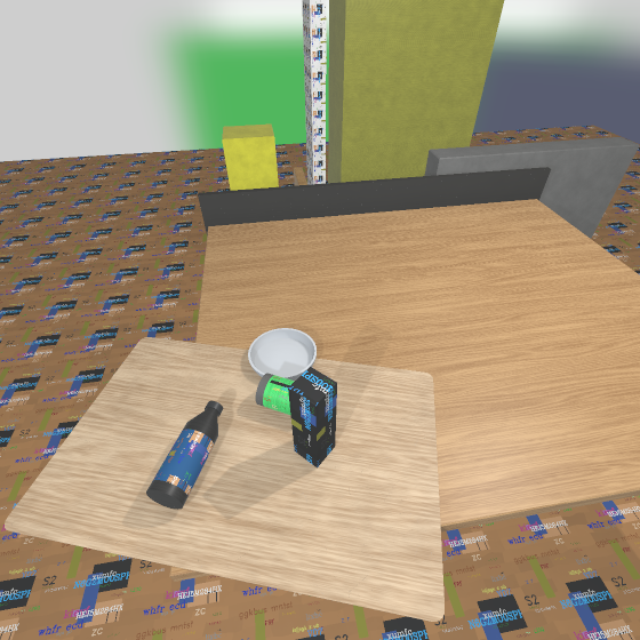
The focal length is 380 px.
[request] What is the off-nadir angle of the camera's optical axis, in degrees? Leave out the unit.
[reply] 48
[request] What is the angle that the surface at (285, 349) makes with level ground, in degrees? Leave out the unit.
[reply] 0
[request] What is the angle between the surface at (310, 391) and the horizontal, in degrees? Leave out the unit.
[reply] 0
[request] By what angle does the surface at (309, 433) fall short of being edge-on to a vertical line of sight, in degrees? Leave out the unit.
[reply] 0
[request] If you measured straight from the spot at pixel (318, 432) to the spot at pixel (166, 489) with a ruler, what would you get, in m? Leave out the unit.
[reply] 0.234
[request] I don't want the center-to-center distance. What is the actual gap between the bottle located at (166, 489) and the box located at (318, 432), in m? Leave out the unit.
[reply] 0.131
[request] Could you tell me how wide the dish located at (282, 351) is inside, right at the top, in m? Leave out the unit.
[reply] 0.134
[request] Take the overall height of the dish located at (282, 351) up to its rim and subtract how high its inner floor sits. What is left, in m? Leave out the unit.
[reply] 0.021
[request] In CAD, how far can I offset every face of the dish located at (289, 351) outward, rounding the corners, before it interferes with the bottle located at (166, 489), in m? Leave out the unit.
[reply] 0.102
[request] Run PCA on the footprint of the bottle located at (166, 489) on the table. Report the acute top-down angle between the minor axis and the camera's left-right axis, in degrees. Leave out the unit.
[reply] 15
